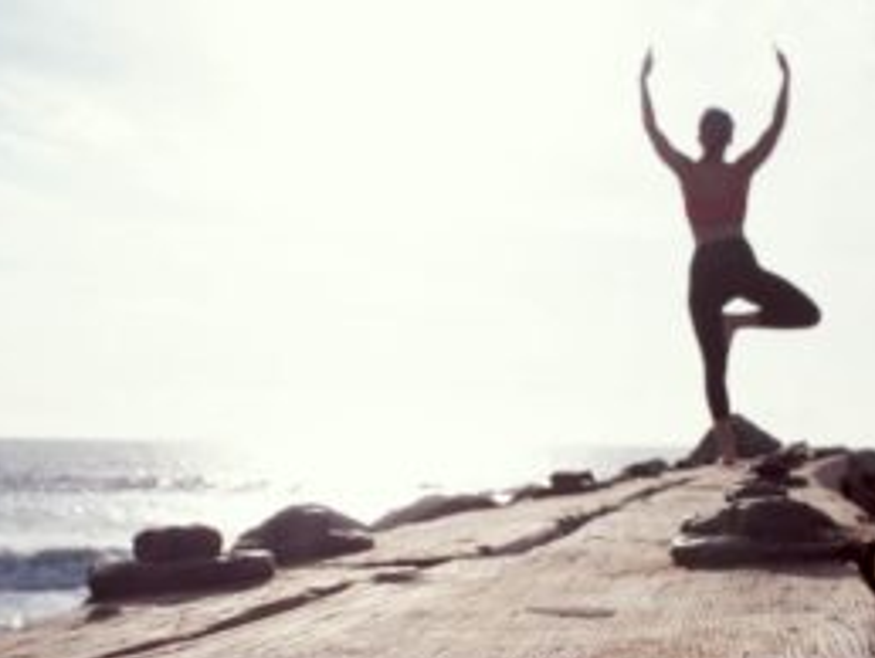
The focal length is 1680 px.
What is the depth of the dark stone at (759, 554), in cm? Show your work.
Edges: (667, 551), (848, 551)
Real size ≈ 36.1 cm
Size in the image = 848 - 667 = 181 px
Depth = focal length × real size / size in the image = 1680 × 36.1 / 181 = 335.1 cm
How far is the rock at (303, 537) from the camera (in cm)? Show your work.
Edges: (234, 548), (363, 523)
Real size ≈ 31.4 cm
Size in the image = √((363 - 234)² + (548 - 523)²) = 131 px
Depth = focal length × real size / size in the image = 1680 × 31.4 / 131 = 402.7 cm
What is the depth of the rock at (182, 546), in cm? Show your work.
Edges: (130, 547), (223, 539)
Real size ≈ 18.4 cm
Size in the image = √((223 - 130)² + (547 - 539)²) = 93 px
Depth = focal length × real size / size in the image = 1680 × 18.4 / 93 = 332.4 cm
